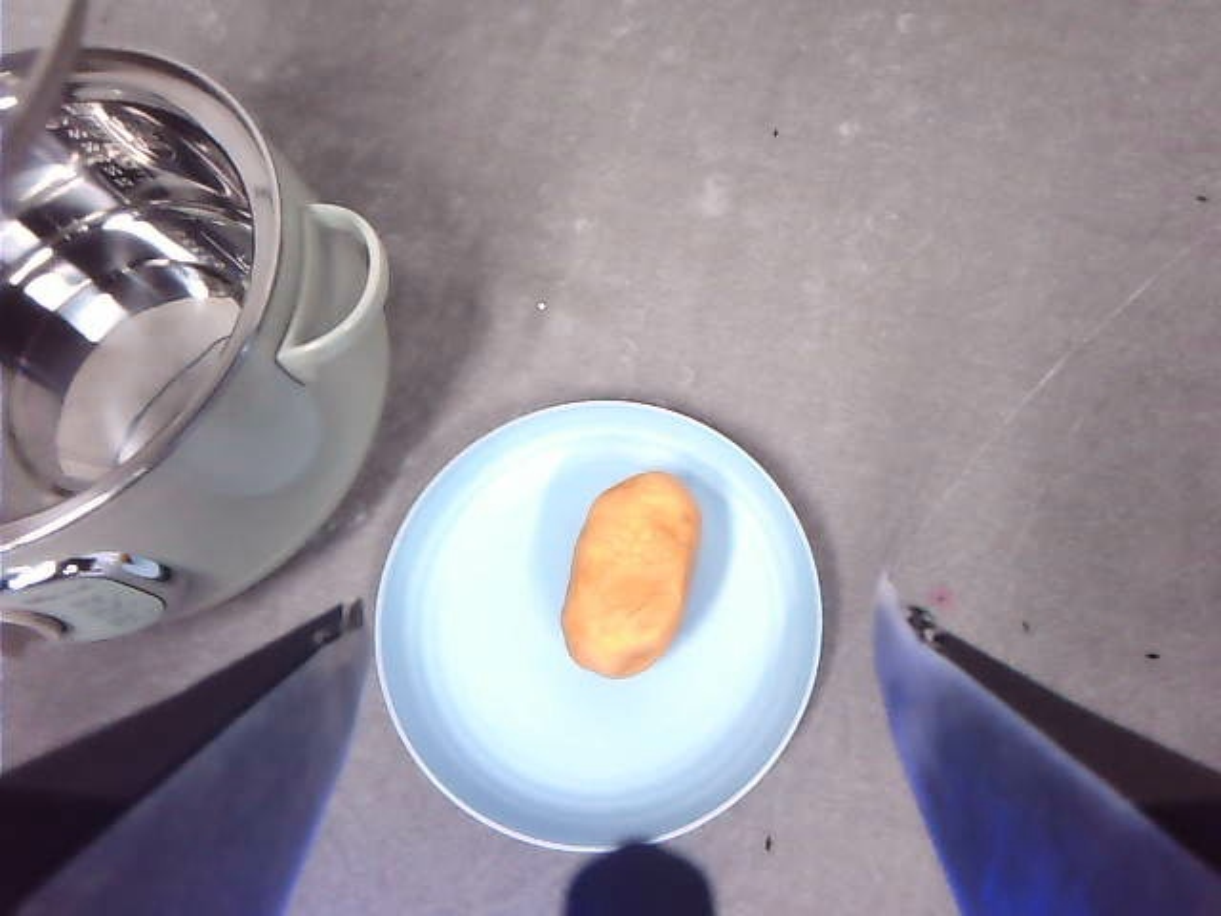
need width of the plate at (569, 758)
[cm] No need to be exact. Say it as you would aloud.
Twenty centimetres
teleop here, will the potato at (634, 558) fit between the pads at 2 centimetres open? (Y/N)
N
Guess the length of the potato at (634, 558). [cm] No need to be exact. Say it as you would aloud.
Nine centimetres
